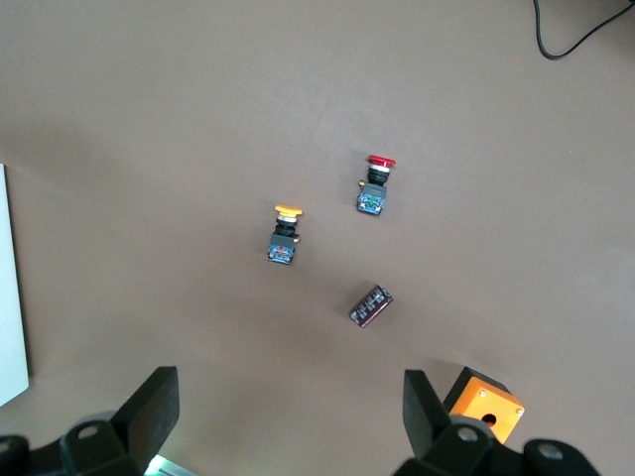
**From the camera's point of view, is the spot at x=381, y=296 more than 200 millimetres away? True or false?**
true

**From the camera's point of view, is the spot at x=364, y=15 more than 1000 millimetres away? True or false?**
false

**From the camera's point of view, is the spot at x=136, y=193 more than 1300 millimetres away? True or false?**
false

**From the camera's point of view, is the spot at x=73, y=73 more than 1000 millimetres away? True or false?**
false

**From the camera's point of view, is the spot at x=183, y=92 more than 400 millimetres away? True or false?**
true

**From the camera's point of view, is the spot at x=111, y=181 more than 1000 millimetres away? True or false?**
false

